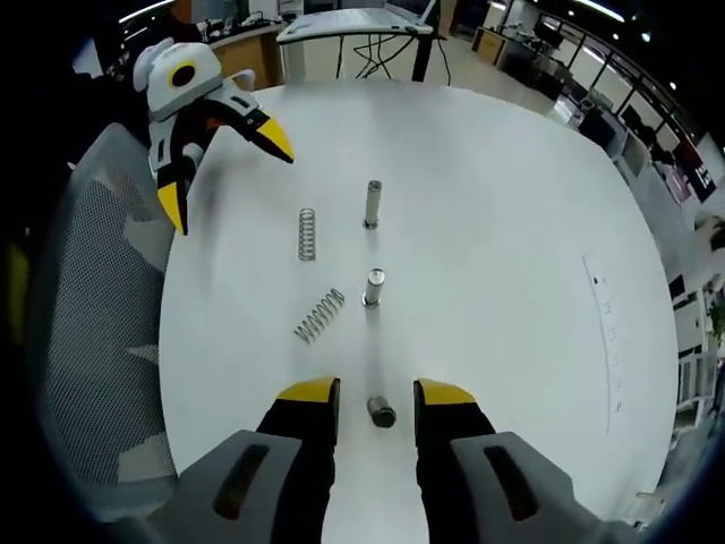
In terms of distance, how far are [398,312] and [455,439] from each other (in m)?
0.154

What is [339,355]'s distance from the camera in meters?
0.195

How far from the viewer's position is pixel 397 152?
11.42 inches

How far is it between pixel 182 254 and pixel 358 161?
244 mm

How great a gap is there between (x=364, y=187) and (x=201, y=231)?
0.201 meters

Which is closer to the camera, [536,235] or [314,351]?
[314,351]

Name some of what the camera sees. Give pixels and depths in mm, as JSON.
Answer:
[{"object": "pin", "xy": [382, 411], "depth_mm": 131}]

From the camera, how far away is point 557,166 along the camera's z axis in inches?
13.42

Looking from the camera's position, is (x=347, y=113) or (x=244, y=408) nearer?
(x=244, y=408)

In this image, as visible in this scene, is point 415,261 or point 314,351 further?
point 415,261

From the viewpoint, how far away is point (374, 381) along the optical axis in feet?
0.619

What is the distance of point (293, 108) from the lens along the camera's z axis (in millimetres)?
325

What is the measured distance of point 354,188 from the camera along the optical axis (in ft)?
0.854

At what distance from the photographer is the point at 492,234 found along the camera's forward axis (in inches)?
9.99

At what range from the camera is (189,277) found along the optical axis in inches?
8.16

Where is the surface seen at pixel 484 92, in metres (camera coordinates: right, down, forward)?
(1.387, -2.251, 2.040)

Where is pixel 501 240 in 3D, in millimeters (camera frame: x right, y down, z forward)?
(154, -42, 252)

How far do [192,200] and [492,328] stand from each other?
1.288 ft
